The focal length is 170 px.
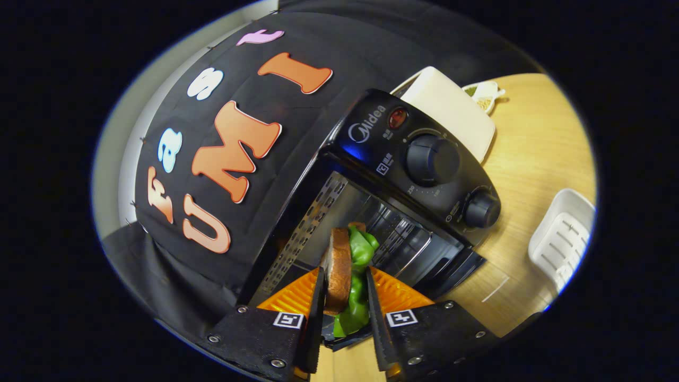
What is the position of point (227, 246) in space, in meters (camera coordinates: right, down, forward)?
(-0.509, 0.240, 0.602)

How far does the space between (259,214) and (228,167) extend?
0.739ft

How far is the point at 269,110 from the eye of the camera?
0.469 metres

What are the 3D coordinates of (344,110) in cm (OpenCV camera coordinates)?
(-0.2, -32.2, 48.7)

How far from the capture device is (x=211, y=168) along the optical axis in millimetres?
506

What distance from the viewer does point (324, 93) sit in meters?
0.467

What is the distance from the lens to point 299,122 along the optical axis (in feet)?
1.610

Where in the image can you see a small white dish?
(485, 95)

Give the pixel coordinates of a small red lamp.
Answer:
(398, 118)

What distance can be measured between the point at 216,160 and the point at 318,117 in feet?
1.345

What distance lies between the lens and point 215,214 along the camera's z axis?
1.829 ft

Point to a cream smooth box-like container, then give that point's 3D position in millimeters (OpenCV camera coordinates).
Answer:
(451,111), at (126, -118, 152)

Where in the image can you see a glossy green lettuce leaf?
(358, 298)

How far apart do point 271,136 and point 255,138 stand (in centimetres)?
5.9

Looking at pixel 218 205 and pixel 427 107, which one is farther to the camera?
pixel 218 205

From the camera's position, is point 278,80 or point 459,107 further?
point 278,80

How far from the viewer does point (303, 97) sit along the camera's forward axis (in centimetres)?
46.6

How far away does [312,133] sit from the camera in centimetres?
50.4

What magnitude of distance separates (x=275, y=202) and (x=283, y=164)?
0.495ft

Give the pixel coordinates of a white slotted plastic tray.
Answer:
[562, 239]

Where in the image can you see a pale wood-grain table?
(536, 154)

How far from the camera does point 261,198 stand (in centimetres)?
55.3

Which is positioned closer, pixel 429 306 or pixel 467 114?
pixel 429 306
